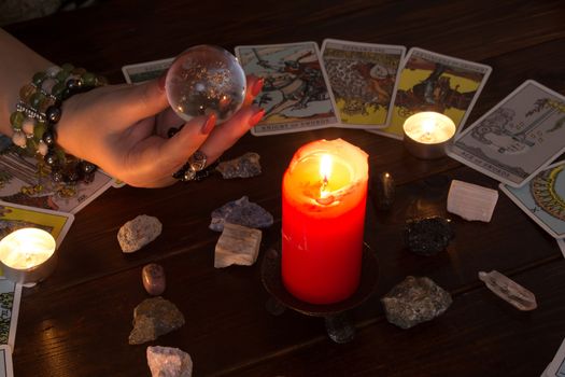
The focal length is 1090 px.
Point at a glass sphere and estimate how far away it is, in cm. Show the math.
Location: (206, 83)
Endpoints: (165, 82), (245, 84)
Size in pixels = √((245 - 165)² + (84 - 82)²) = 80 px
Physical size ≈ 5.2 cm
Depth = focal length × physical size / size in pixels = 1090 × 5.2 / 80 = 70.8 cm
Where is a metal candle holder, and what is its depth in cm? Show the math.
Location: (325, 311)
Endpoints: (265, 288), (364, 301)
Size in pixels = √((364 - 265)² + (301 - 288)²) = 100 px
Physical size ≈ 6.5 cm
Depth = focal length × physical size / size in pixels = 1090 × 6.5 / 100 = 70.8 cm
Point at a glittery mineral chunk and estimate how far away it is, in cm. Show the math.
Location: (414, 302)
Endpoints: (384, 309), (449, 294)
Size in pixels = √((449 - 384)² + (309 - 294)²) = 67 px
Physical size ≈ 4.4 cm
Depth = focal length × physical size / size in pixels = 1090 × 4.4 / 67 = 71.6 cm
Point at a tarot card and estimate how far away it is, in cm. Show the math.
Location: (435, 88)
Endpoints: (375, 131), (490, 67)
Size in pixels = √((490 - 375)² + (131 - 67)²) = 132 px
Physical size ≈ 11.0 cm
Depth = focal length × physical size / size in pixels = 1090 × 11.0 / 132 = 90.8 cm
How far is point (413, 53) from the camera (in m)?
0.94
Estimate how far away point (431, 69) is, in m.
0.92
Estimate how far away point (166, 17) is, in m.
1.00
